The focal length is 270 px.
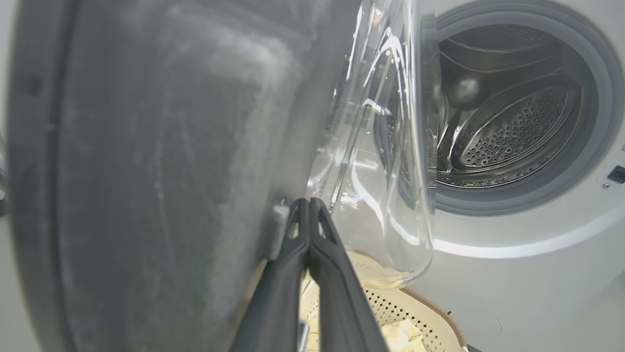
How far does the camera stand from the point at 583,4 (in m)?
0.31

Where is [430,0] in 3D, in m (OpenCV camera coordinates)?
(0.168, -0.248, 0.374)

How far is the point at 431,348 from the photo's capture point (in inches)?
20.15

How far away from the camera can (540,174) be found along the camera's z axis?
416 millimetres

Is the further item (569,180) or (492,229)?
(492,229)

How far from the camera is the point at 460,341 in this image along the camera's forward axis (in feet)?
1.53

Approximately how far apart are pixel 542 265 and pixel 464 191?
169mm

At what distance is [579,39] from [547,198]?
230 mm

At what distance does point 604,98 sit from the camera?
338 mm

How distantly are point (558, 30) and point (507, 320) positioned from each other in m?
0.51

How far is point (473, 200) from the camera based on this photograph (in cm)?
47.6

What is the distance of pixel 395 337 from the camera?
1.652 ft

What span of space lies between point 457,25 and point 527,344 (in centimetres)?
59.8

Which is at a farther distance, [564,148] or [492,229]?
[492,229]

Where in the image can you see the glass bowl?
(390, 167)

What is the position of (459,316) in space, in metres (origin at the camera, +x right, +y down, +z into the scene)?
(0.304, 0.292, 0.567)

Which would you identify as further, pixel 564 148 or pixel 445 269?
pixel 445 269

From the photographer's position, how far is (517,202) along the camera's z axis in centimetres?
44.0
